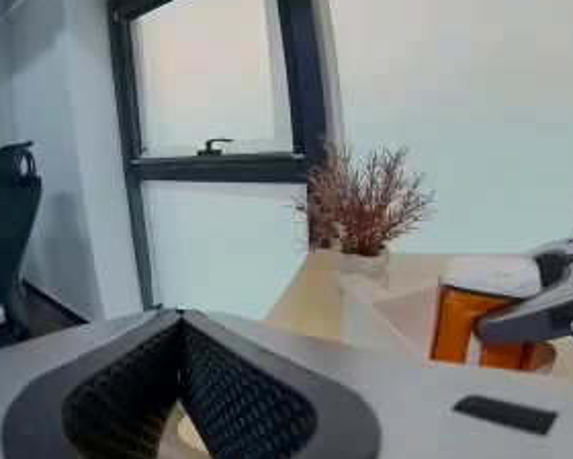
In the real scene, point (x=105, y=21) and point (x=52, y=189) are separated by thirty-six inches, point to point.
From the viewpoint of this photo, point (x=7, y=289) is thirty-two inches away.
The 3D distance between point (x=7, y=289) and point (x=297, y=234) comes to forty-three inches.
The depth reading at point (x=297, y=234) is forty-eight inches.
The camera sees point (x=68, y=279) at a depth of fifty-seven inches.
